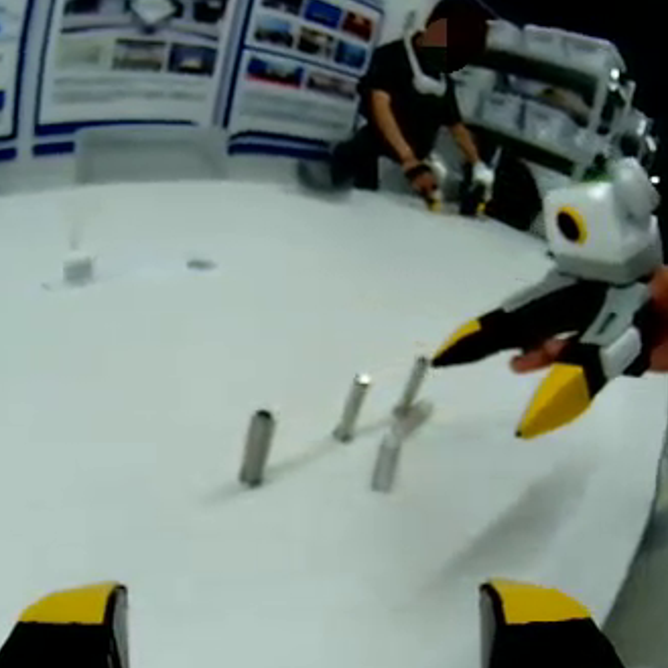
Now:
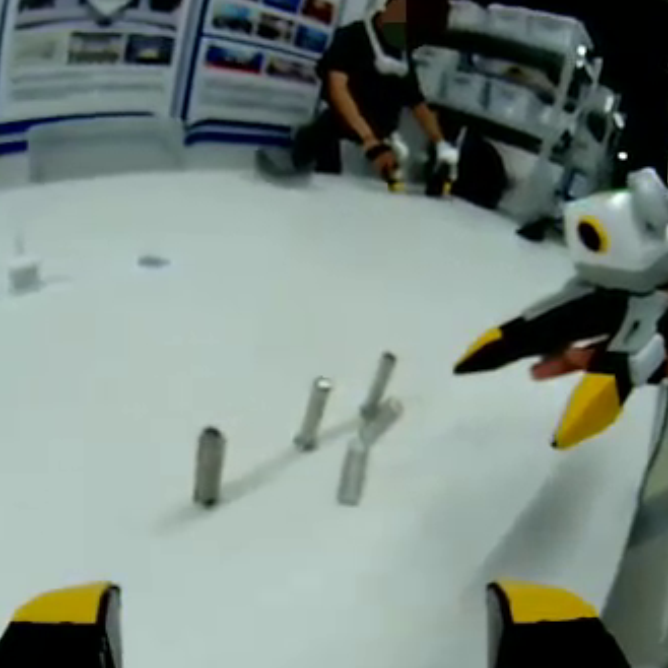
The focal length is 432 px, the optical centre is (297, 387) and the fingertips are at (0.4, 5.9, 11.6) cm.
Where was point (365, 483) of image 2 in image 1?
[396, 475]
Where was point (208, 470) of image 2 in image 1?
[255, 451]
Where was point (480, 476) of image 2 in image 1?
[501, 475]
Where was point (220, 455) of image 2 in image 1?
[268, 437]
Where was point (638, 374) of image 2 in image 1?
[611, 367]
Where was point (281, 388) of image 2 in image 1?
[319, 382]
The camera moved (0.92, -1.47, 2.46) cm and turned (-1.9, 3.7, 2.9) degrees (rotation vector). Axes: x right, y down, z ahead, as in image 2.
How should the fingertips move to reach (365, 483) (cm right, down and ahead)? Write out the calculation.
In image 1: (396, 475)
Lens distortion: small
Without the rotation = (396, 475) rotated by (1.9, -3.7, -2.9) degrees = (370, 455)
Parallax in y = 455 - 483 = -28 px
Pixels from centre = 455 - 387 = 68 px
Depth = (focal length * move down - pixels from centre * move ahead) / parallax = (432 * (-1.47) - 68 * 2.46) / (-28) = (-635.04 - 167.28) / (-28) = -802.32 / (-28) = 28.7 cm
Right of the camera: about 4.6 cm
Down from the camera: about 6.5 cm
Offset = (right, down, depth) - fingertips = (4.6, 6.5, 28.7) - (0.4, 5.9, 11.6) = (4.2, 0.6, 17.1) cm
Between the fingers? no
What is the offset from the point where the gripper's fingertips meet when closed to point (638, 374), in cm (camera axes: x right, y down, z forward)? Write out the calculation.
In image 1: (611, 367)
Lens distortion: too large to triangulate
Depth by eye: about 17.1 cm
Right of the camera: about 17.6 cm
Down from the camera: about -0.7 cm
Offset = (right, down, depth) - fingertips = (17.6, -0.7, 17.1) - (0.4, 5.9, 11.6) = (17.2, -6.6, 5.5) cm
Between the fingers? no
